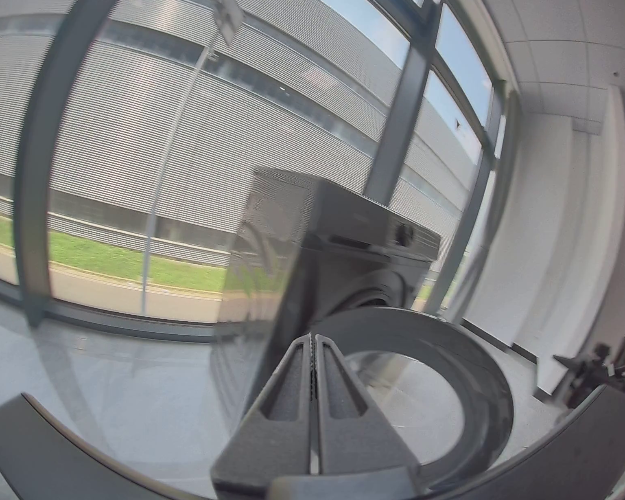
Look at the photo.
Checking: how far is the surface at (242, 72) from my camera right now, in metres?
Approx. 0.632 m.
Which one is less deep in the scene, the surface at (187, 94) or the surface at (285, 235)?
The surface at (285, 235).
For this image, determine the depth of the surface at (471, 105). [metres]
Approx. 1.389 m.
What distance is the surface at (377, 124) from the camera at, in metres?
Approx. 1.035 m.
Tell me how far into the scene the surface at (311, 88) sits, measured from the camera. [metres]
Approx. 0.789 m.
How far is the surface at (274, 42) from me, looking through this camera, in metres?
Approx. 0.625 m.
